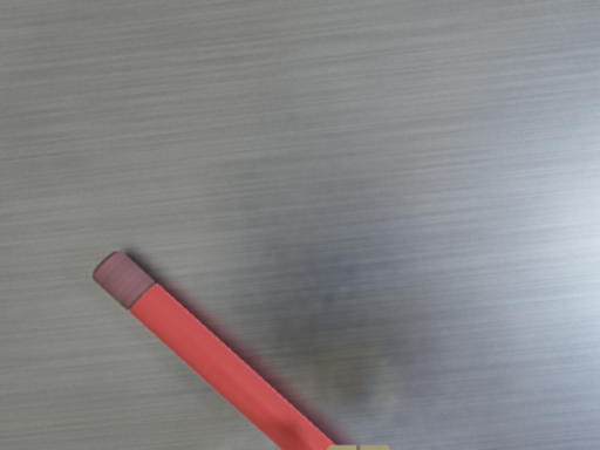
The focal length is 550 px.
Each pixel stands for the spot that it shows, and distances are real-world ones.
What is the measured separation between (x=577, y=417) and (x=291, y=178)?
100 millimetres

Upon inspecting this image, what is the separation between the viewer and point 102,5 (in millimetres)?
148

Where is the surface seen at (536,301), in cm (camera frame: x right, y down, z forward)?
(6.3, 2.1, 14.8)

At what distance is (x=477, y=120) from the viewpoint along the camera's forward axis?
0.147 m

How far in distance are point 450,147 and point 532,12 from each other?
0.041 metres

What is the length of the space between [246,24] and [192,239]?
0.060 m

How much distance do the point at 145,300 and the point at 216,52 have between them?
0.223 ft

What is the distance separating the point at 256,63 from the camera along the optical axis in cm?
14.8

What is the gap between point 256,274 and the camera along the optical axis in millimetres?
149

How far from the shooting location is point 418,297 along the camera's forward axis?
148 mm

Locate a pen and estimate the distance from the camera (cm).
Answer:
(206,355), 14.0 cm

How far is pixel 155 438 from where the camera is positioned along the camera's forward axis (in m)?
0.151

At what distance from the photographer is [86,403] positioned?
15.1cm

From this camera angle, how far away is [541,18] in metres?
0.146

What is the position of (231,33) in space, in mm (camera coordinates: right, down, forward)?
(-18, -51, 148)
